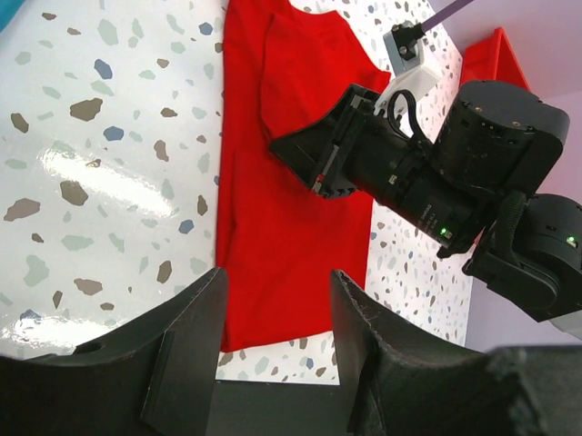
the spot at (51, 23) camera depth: 0.259 m
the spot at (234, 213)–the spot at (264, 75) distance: 0.154 m
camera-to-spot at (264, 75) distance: 0.381 m
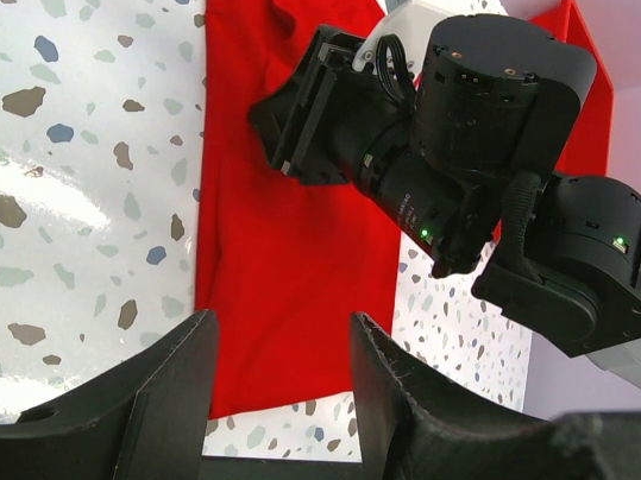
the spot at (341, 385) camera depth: 0.446 m
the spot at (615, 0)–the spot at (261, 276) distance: 0.757 m
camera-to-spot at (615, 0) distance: 0.751 m
